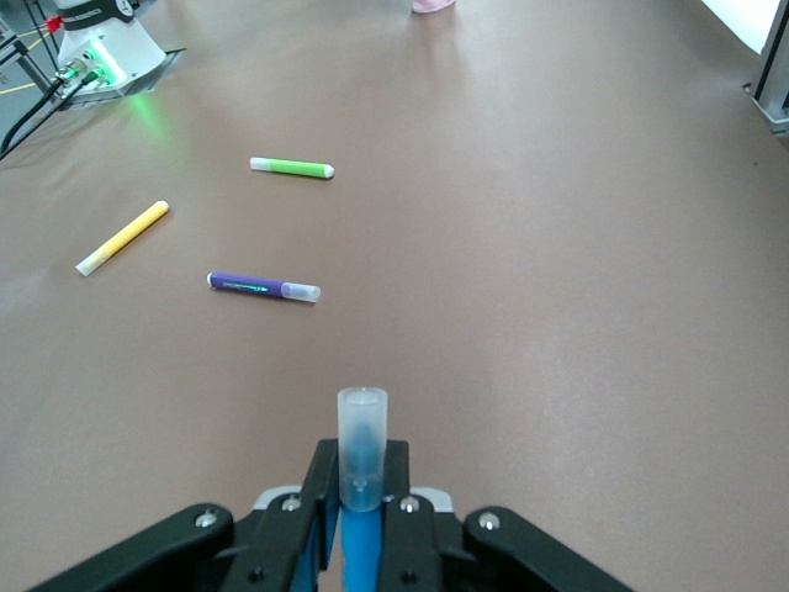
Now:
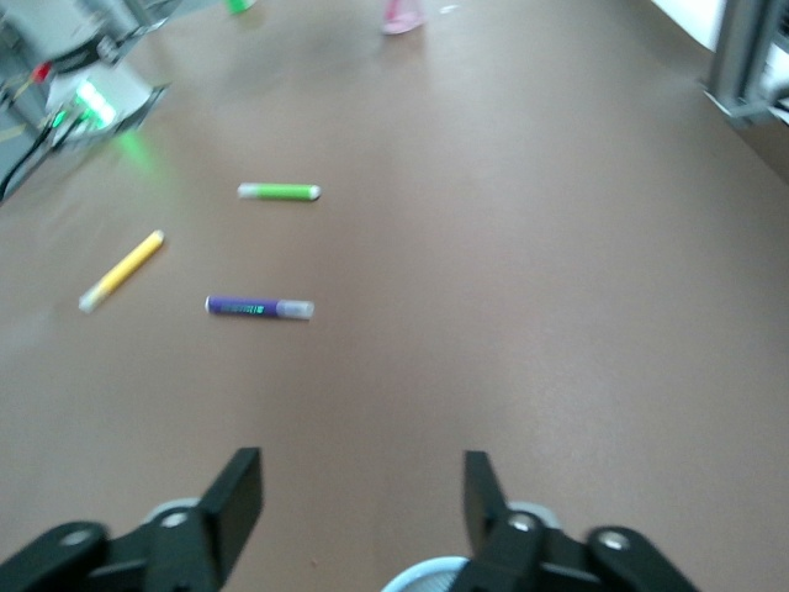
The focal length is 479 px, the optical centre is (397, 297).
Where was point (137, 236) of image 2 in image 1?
[141, 202]
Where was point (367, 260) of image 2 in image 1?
[380, 247]
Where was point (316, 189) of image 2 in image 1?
[330, 168]
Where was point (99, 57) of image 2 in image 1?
[115, 12]
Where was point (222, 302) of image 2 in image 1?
[225, 279]
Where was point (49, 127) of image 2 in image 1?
[60, 79]
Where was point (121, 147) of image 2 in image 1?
[131, 108]
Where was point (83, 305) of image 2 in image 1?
[80, 269]
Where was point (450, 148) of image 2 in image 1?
[474, 136]
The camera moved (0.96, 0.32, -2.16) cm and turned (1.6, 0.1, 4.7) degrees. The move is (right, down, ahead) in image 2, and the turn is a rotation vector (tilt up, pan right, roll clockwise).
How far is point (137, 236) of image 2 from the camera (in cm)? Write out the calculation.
Match in image 1: (141, 202)
Lens distortion: small
Without the rotation = (141, 202) rotated by (-1.6, -0.1, -4.7) degrees = (135, 237)
Disparity in x = 135 - 137 = -2 px, too small to triangulate
Estimated depth ≈ 67.3 cm
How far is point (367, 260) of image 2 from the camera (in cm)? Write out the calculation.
Match in image 1: (380, 247)
Lens distortion: small
Without the rotation = (380, 247) rotated by (-1.6, -0.1, -4.7) degrees = (376, 262)
Disparity in x = 376 - 367 = 9 px, too small to triangulate
Estimated depth ≈ 49.8 cm
